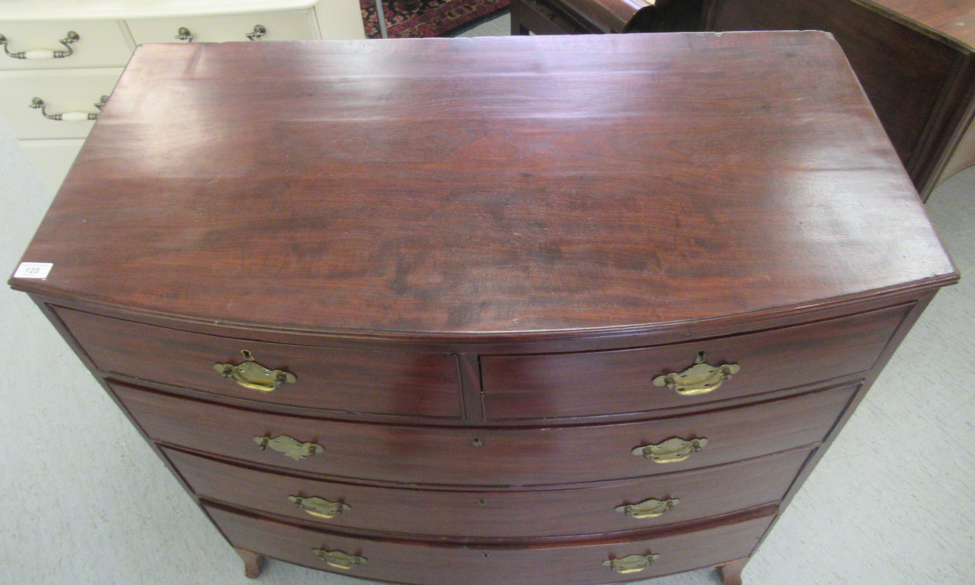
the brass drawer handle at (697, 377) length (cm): 10
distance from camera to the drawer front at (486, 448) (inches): 42
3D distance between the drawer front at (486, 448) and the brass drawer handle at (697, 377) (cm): 28
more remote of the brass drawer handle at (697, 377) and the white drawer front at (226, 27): white drawer front
